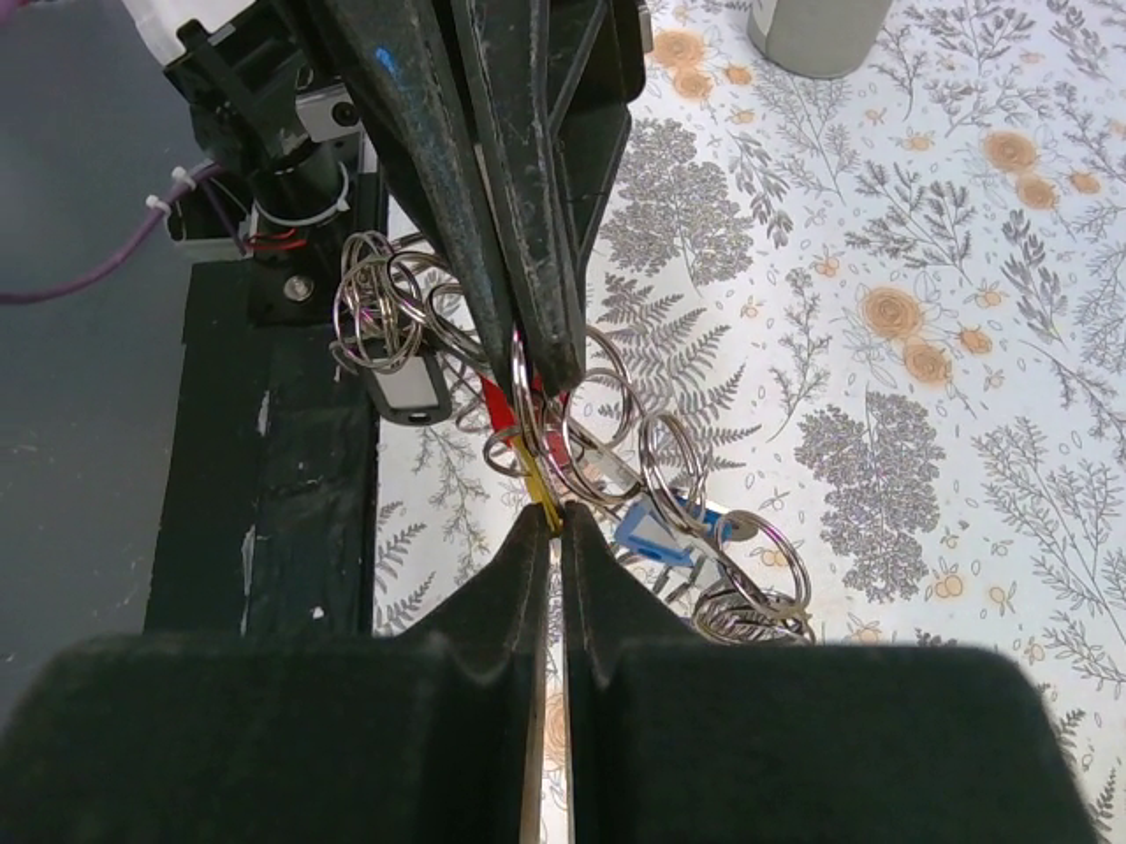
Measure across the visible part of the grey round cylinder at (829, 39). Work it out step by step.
Physical size ≈ 9.3 cm
Edges: (750, 39), (875, 39)
Size in the image = 875 − 750 = 125 px
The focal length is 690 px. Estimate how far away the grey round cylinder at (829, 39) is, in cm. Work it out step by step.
Depth = focal length × physical size ÷ size in the image = 690 × 9.3 ÷ 125 = 51.3 cm
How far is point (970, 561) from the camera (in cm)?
38.9
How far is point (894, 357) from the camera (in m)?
0.44
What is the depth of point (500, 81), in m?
0.10
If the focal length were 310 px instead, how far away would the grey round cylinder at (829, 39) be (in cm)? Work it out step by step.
Depth = focal length × physical size ÷ size in the image = 310 × 9.3 ÷ 125 = 23.1 cm
